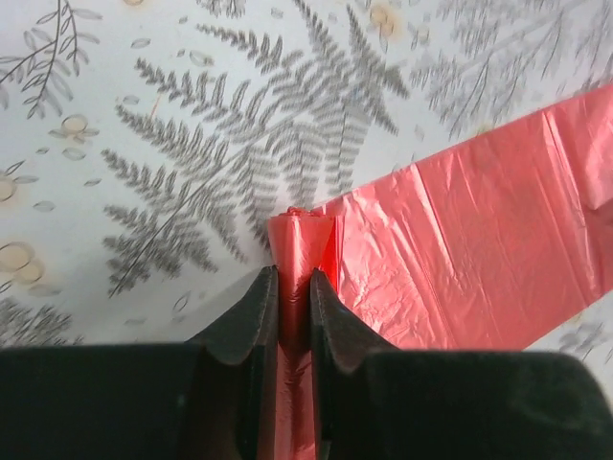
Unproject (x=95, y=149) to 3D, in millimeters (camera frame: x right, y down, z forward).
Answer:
(-77, -32, 140)

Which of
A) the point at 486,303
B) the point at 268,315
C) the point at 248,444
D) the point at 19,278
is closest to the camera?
the point at 248,444

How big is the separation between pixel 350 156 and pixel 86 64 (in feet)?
0.364

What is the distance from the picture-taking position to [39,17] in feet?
0.443

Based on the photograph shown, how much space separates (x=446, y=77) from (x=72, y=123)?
168 mm

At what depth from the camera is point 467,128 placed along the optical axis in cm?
18.8

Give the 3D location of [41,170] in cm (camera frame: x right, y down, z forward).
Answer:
(-9.4, -2.3, 13.5)

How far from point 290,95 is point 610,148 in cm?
19.4

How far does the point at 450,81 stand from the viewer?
0.185 meters

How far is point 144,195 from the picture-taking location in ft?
0.476

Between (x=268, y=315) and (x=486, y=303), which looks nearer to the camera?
(x=268, y=315)

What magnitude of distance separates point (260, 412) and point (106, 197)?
108 mm

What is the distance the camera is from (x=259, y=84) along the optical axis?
0.518ft

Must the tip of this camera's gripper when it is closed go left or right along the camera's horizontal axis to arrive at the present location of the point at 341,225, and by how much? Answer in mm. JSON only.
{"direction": "right", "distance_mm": 20}

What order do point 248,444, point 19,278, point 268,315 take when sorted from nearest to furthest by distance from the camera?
point 248,444, point 268,315, point 19,278

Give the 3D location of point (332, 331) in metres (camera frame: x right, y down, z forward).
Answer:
(0.008, 0.022, 0.086)

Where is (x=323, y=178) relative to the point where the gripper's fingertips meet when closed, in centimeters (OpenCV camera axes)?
(1.2, -4.2, 1.6)

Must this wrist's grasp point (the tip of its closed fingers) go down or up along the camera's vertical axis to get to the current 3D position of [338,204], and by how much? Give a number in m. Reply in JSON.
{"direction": "up", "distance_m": 0.031}

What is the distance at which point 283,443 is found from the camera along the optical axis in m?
0.139

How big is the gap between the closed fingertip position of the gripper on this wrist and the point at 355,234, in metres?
0.038

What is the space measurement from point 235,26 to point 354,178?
0.082 m

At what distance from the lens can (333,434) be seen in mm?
66

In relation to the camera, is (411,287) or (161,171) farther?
(411,287)

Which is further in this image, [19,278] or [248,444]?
[19,278]

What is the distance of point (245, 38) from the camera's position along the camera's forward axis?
15.6 centimetres

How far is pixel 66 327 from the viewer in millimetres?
137
